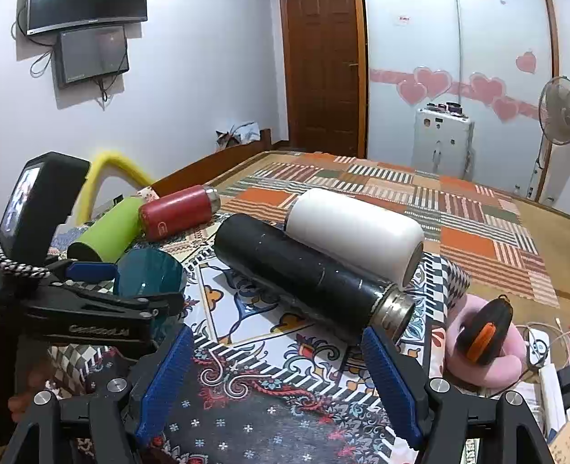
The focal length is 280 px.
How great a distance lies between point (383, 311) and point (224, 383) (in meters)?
0.133

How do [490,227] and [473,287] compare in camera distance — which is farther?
[490,227]

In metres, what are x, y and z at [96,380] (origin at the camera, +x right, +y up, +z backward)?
(-0.170, -0.129, -0.183)

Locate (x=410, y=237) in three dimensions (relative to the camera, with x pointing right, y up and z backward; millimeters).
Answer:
(113, -3, -234)

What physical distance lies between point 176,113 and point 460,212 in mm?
1691

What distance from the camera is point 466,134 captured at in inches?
53.55

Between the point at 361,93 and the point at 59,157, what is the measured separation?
2.155 m

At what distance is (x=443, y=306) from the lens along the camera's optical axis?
253 millimetres

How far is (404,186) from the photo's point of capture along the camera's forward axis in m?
1.041

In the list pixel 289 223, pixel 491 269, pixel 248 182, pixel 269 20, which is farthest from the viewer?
pixel 269 20

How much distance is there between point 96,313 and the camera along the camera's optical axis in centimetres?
12.1

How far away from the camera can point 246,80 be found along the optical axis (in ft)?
7.369

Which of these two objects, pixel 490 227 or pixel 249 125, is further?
pixel 249 125

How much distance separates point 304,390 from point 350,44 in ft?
9.386

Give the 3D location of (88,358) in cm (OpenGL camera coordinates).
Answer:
(-19.2, -11.8, -20.2)

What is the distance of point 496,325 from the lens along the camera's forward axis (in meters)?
0.304

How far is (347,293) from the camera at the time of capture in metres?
0.202

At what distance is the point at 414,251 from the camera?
235 millimetres

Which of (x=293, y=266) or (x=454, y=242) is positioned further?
(x=454, y=242)

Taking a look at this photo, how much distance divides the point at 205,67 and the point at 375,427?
219.6 cm

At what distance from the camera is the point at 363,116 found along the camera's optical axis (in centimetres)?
196.8

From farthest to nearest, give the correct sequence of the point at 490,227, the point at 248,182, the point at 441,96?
the point at 441,96 > the point at 248,182 > the point at 490,227

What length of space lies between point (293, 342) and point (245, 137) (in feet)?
6.476
